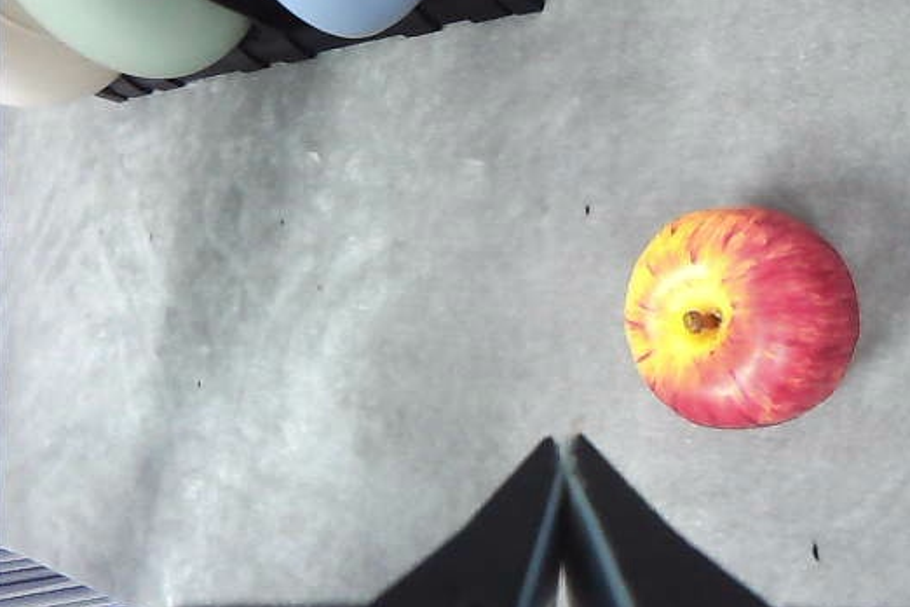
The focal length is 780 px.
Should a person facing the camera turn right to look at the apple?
No
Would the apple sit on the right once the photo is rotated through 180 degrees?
No
